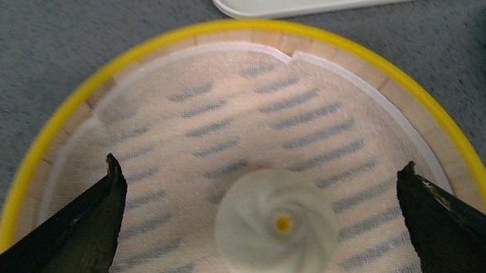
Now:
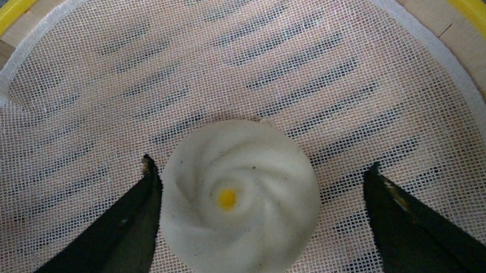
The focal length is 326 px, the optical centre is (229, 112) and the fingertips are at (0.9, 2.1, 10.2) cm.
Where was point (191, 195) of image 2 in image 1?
[254, 218]
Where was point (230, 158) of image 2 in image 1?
[284, 195]
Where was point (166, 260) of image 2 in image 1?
out of view
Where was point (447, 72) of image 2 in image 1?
[427, 162]
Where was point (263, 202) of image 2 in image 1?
[307, 229]
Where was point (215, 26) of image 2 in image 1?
[263, 97]
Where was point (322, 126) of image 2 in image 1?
[337, 186]
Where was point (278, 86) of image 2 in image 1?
[306, 150]
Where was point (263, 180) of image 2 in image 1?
[307, 213]
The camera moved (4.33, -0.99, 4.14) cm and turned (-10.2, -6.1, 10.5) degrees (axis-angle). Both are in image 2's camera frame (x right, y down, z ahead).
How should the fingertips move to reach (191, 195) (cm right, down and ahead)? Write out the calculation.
Same point in image 1: (254, 218)
Lens distortion: small
Without the rotation = (254, 218) rotated by (10.2, 6.1, -10.5) degrees = (301, 149)
Parallax in x = 301 − 191 = 110 px
Pixels from centre = 301 − 229 = 72 px
Depth = (focal length × move right − pixels from centre × move ahead) ÷ parallax = (326 × 4.33 − 72 × 4.14) ÷ 110 = (1411.58 − 298.08) ÷ 110 = 1113.5 ÷ 110 = 10.1 cm
Right of the camera = (x − centre x) × depth ÷ focal length = (191 − 229) × 10.1 ÷ 326 = -1.2 cm
Down from the camera = (y − centre y) × depth ÷ focal length = (195 − 112) × 10.1 ÷ 326 = 2.6 cm
From the fingertips = (right, down, depth) − fingertips = (-1.2, 2.6, 10.1) − (0.9, 2.1, 10.2) = (-2.1, 0.5, -0.1) cm
Between the fingers? maybe
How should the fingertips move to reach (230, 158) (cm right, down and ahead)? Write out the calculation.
Same point in image 1: (284, 195)
Lens distortion: small
Without the rotation = (284, 195) rotated by (10.2, 6.1, -10.5) degrees = (328, 122)
Parallax in x = 328 − 230 = 98 px
Pixels from centre = 328 − 229 = 99 px
Depth = (focal length × move right − pixels from centre × move ahead) ÷ parallax = (326 × 4.33 − 99 × 4.14) ÷ 98 = (1411.58 − 409.86) ÷ 98 = 1001.72 ÷ 98 = 10.2 cm
Right of the camera = (x − centre x) × depth ÷ focal length = (230 − 229) × 10.2 ÷ 326 = 0.0 cm
Down from the camera = (y − centre y) × depth ÷ focal length = (158 − 112) × 10.2 ÷ 326 = 1.4 cm
From the fingertips = (right, down, depth) − fingertips = (0.0, 1.4, 10.2) − (0.9, 2.1, 10.2) = (-0.9, -0.7, 0.0) cm
Between the fingers? yes
